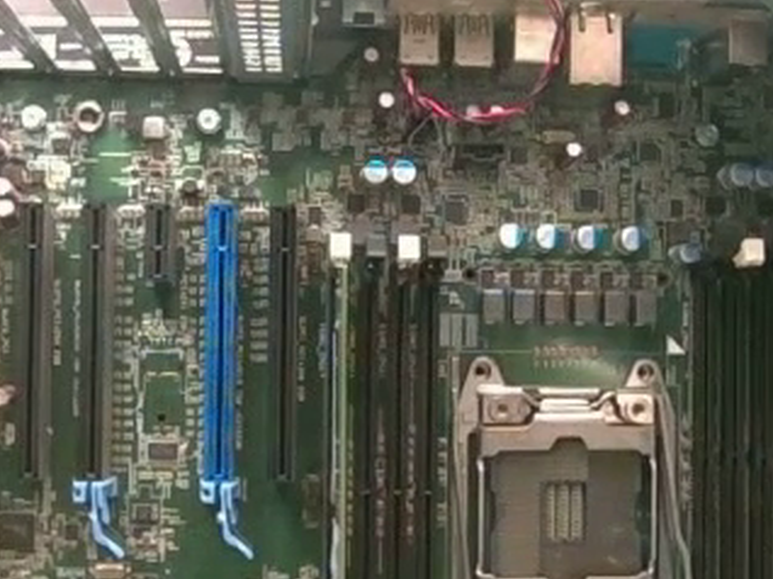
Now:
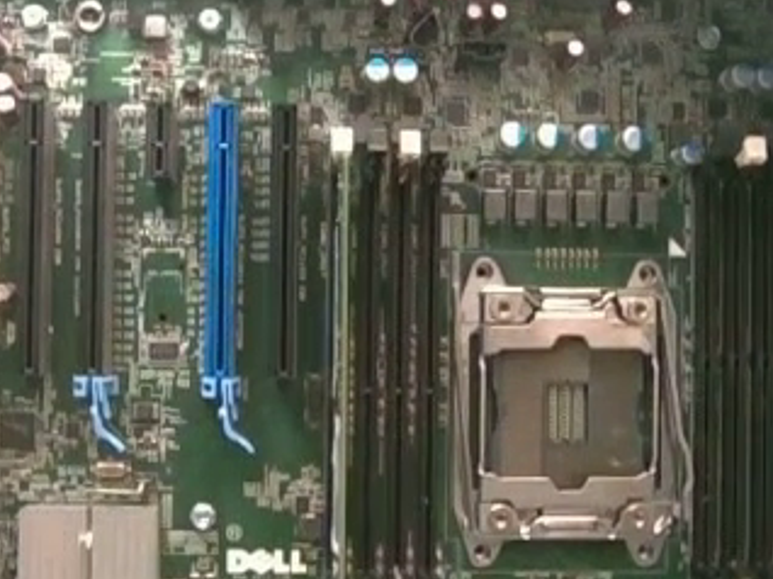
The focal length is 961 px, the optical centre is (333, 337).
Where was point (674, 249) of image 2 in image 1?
[672, 347]
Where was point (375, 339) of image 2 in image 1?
[374, 439]
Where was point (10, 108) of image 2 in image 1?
[9, 212]
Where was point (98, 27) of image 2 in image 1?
[97, 128]
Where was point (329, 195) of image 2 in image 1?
[327, 297]
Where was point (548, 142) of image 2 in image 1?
[546, 242]
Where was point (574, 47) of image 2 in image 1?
[573, 148]
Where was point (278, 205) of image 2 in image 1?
[277, 307]
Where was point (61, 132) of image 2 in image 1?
[60, 233]
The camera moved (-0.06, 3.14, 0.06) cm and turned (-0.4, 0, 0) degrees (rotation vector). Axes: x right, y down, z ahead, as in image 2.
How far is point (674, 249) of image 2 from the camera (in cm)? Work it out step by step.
In image 1: (672, 347)
Lens distortion: small
Without the rotation = (672, 347) rotated by (0.4, 0, 0) degrees = (672, 340)
Disparity in y = 340 - 249 = 91 px
Pixels from centre = 340 - 337 = 3 px
Depth = (focal length * move down - pixels from centre * move ahead) / disparity = (961 * 3.14 - 3 * 0.06) / 91 = (3017.54 - 0.18) / 91 = 3017.36 / 91 = 33.2 cm
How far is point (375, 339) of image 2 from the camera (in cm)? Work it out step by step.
In image 1: (374, 439)
Lens distortion: small
Without the rotation = (374, 439) rotated by (0.4, 0, 0) degrees = (374, 432)
Disparity in y = 432 - 339 = 93 px
Pixels from centre = 432 - 337 = 95 px
Depth = (focal length * move down - pixels from centre * move ahead) / disparity = (961 * 3.14 - 95 * 0.06) / 93 = (3017.54 - 5.7) / 93 = 3011.84 / 93 = 32.4 cm
